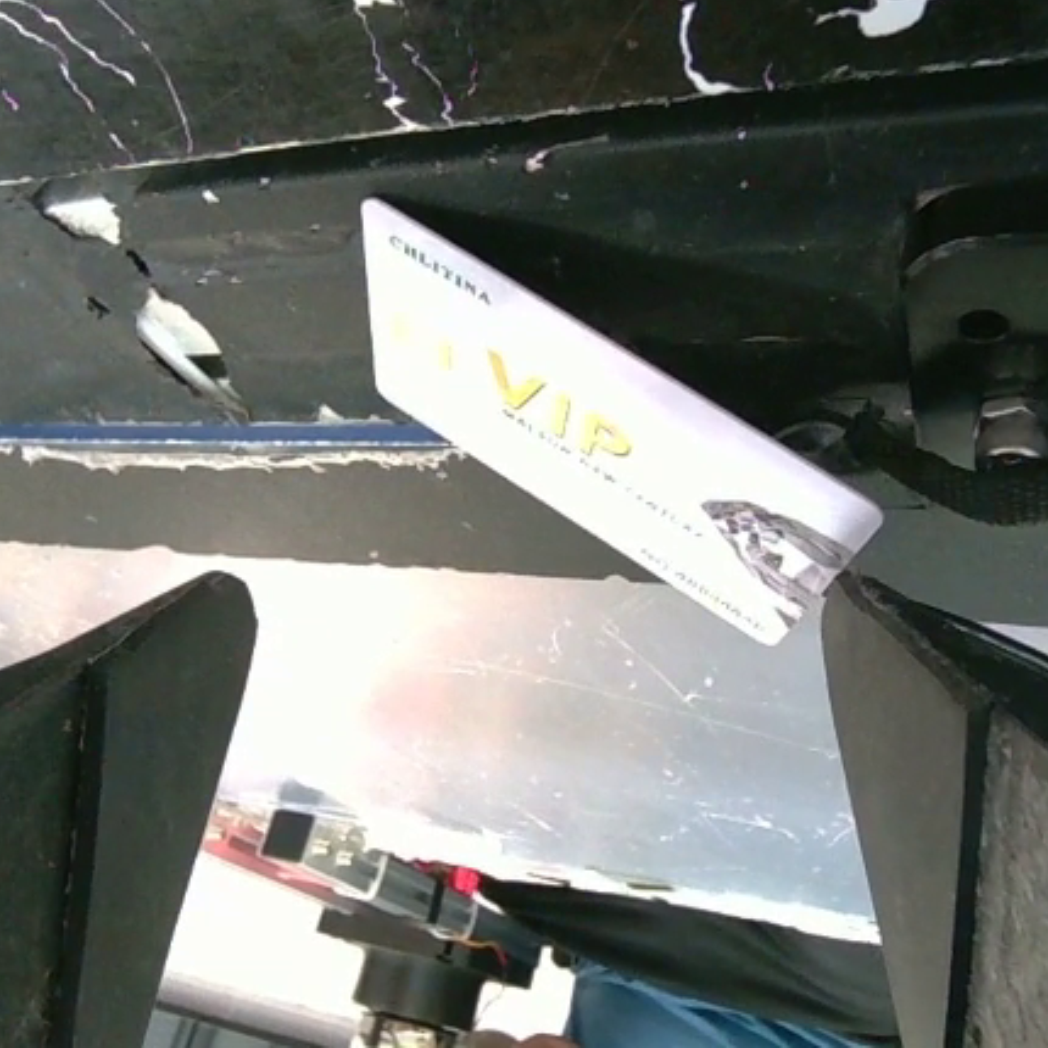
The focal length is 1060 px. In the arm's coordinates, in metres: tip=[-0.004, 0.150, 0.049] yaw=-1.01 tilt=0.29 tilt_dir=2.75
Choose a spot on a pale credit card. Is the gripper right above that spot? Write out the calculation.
Pale credit card: at (673, 481)
Where the gripper would land: (578, 430)
Offset right in the image ~ 0.016 m
Offset up in the image ~ 0.001 m
Image right, in the arm's axes = (cos(yaw), sin(yaw)) = (cos(-1.01), sin(-1.01)) = (0.532, -0.847)
Image up, in the arm's axes = (-sin(yaw), cos(yaw)) = (0.847, 0.532)
Move = offset right * image right + offset up * image up = 0.016 * (0.532, -0.847) + 0.001 * (0.847, 0.532) = (0.009, -0.013) m
New position = tip + move = (-0.004, 0.150) + (0.009, -0.013) = (0.005, 0.137) m
Length of the move = sqrt(0.009**2 + (-0.013)**2) = 0.016 m
Lined up (within 0.02 m)? 0.016 < 0.02, so yes
